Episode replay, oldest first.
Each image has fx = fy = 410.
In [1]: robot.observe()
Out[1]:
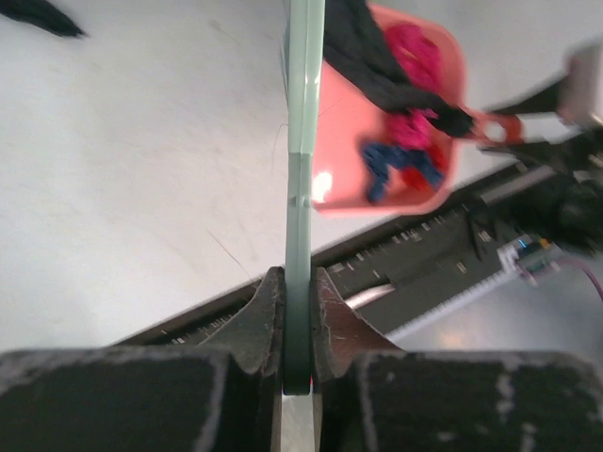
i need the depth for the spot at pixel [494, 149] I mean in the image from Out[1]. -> approximately 34.7 cm
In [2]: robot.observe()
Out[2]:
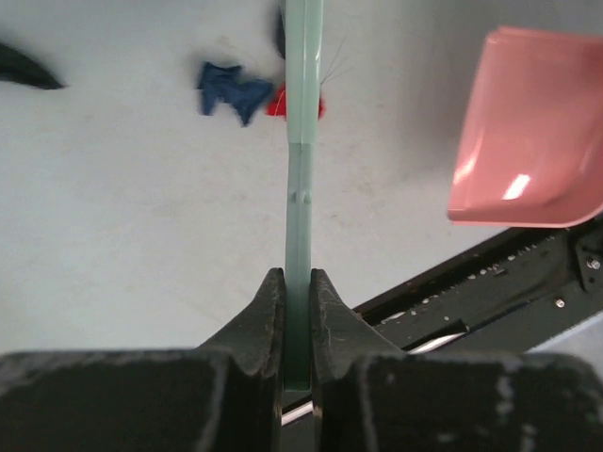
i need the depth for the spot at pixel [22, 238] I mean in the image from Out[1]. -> approximately 38.5 cm
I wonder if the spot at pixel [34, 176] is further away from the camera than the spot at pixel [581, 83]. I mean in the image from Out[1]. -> yes
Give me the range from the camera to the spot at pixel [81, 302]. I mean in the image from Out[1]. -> approximately 40.9 cm
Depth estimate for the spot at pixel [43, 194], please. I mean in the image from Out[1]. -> approximately 38.6 cm
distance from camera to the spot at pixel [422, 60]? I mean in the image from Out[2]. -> approximately 35.0 cm
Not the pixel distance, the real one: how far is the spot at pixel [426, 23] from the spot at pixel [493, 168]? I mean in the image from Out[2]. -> approximately 13.7 cm
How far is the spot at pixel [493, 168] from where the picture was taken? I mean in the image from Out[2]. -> approximately 31.8 cm
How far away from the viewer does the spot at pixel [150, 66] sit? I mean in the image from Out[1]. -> approximately 40.1 cm
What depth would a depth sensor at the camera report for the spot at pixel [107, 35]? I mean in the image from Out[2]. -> approximately 30.8 cm
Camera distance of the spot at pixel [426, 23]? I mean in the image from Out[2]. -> approximately 34.3 cm
